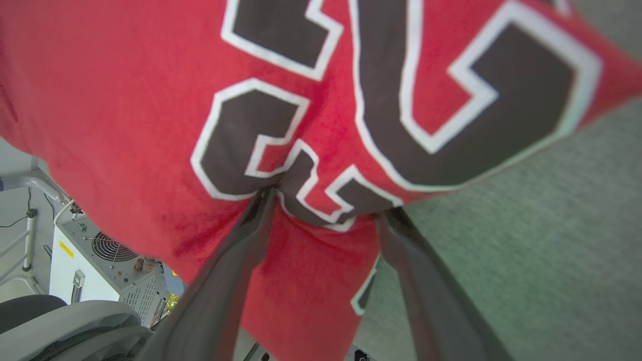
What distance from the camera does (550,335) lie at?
0.235ft

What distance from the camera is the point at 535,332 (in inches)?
2.92

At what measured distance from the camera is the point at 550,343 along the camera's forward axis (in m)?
0.07

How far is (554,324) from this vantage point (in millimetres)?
70

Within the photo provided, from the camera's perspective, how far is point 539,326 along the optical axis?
0.07 m
